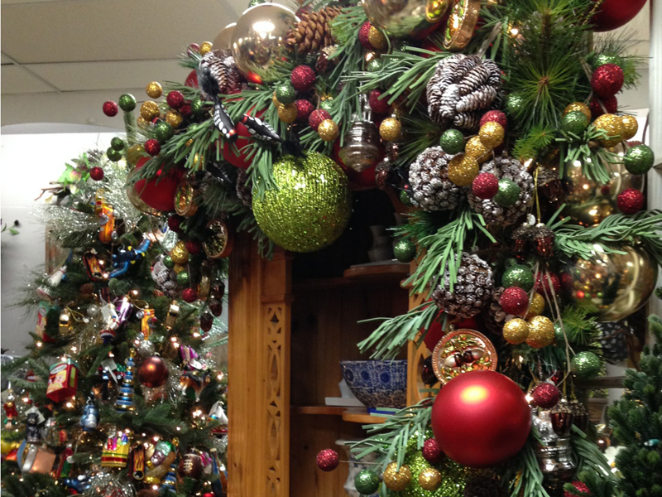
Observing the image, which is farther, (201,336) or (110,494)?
(201,336)

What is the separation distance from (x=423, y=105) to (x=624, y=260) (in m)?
0.39

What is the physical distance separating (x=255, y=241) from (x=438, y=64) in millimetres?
696

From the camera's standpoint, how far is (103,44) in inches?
105

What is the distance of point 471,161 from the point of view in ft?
3.22

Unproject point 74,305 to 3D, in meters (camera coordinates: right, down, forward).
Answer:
(-0.96, 0.21, 2.73)

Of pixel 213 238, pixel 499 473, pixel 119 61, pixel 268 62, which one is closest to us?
pixel 499 473

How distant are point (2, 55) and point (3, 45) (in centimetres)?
11

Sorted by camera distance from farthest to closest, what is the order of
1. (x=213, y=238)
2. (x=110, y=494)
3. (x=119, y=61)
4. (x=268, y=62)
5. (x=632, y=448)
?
(x=119, y=61), (x=110, y=494), (x=213, y=238), (x=268, y=62), (x=632, y=448)

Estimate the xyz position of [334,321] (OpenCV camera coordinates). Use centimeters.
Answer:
(1, 18, 176)

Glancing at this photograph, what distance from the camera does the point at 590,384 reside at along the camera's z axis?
3.47 feet

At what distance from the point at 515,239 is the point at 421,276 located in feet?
0.62

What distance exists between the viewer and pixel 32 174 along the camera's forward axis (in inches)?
151

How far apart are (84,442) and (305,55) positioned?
1822 mm

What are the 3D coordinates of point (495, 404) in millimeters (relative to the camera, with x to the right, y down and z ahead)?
(201, 191, 887)

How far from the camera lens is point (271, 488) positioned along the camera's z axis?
1.52 m

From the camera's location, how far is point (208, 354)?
10.5 feet

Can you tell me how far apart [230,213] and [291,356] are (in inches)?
16.9

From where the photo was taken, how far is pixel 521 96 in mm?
1010

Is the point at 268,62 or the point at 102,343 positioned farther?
the point at 102,343

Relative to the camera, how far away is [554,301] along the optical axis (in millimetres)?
957

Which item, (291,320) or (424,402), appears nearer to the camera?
(424,402)

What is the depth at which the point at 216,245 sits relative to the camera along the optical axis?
1.53 m
